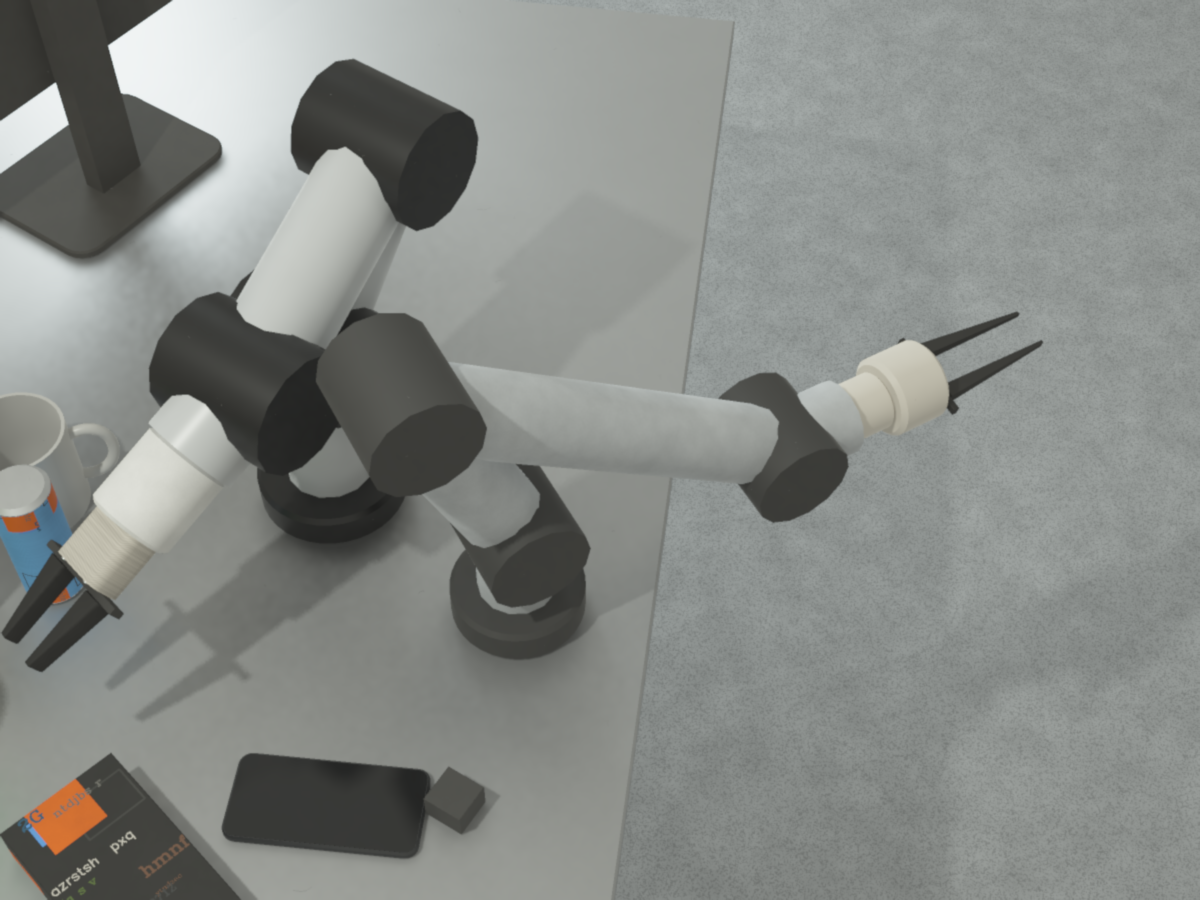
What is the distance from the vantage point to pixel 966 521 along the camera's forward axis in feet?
8.105

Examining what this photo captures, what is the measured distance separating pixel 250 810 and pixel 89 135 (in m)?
0.758

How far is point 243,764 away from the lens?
130.1 centimetres

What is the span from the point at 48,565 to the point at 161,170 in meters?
0.650

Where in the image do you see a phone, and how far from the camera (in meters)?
(327,805), 1.279 meters

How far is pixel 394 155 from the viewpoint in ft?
4.054

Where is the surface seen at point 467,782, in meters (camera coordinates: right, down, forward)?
(-0.104, 0.260, 1.273)

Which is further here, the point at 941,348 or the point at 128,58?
the point at 128,58

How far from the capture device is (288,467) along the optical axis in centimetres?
122.7

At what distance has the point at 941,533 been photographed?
2.456 metres

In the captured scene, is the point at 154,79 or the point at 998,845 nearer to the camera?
the point at 154,79

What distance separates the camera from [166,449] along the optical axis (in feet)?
3.908

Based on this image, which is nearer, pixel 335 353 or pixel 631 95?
pixel 335 353

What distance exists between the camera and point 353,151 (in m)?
1.252

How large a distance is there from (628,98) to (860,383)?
1.895 feet

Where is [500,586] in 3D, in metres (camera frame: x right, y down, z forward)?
(-0.079, 0.108, 1.285)

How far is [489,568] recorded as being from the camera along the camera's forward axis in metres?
1.276

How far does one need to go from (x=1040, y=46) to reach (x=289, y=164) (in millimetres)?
1942
